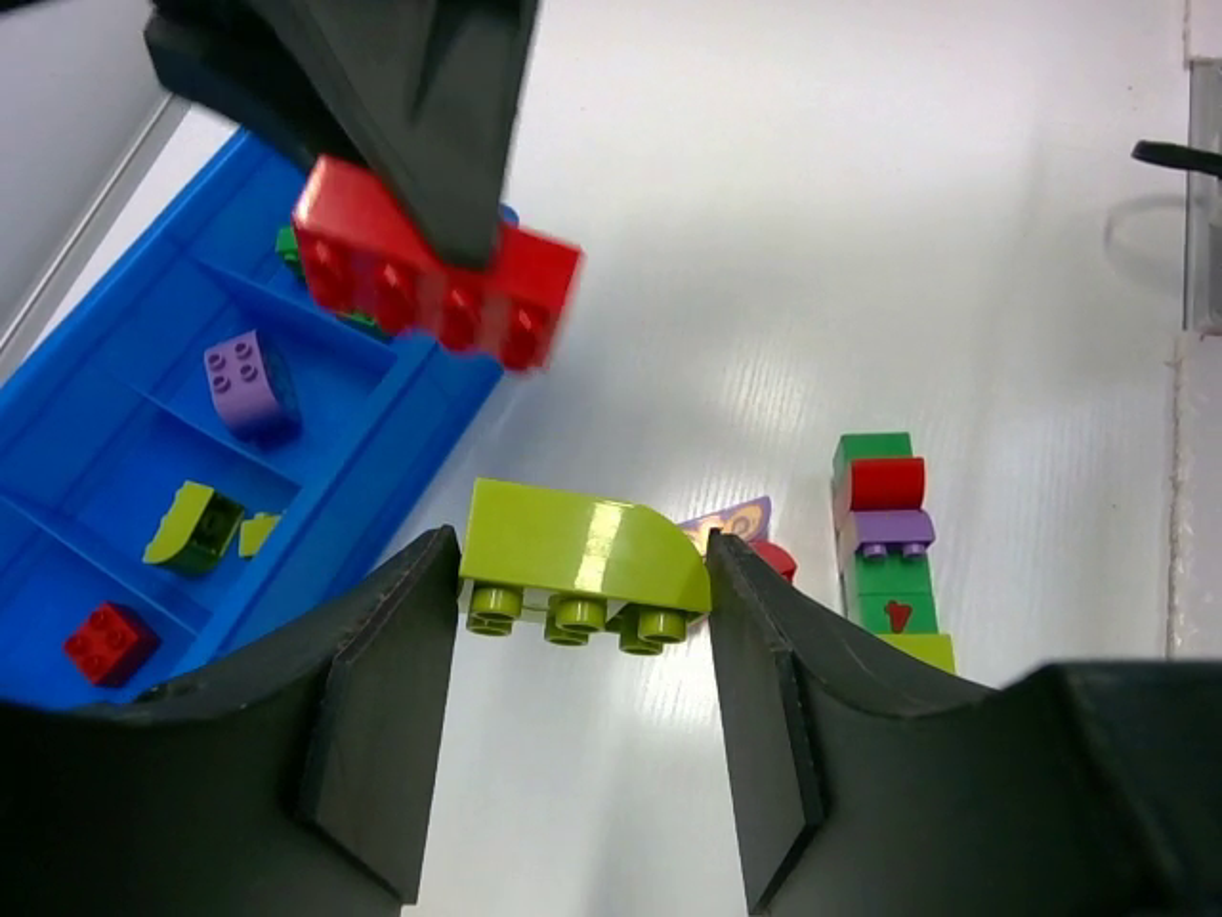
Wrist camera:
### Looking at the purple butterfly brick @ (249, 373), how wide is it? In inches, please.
roughly 2 in

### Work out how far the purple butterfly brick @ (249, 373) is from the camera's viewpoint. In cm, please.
roughly 41 cm

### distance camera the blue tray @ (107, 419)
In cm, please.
roughly 43 cm

